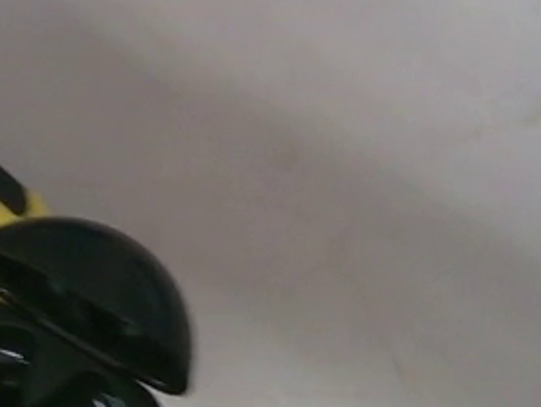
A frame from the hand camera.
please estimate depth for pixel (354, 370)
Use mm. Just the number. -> 249
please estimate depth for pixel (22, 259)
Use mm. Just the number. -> 130
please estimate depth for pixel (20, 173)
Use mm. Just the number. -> 308
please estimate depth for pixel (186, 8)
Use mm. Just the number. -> 327
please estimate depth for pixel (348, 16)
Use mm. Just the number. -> 309
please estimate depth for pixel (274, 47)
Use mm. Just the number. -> 309
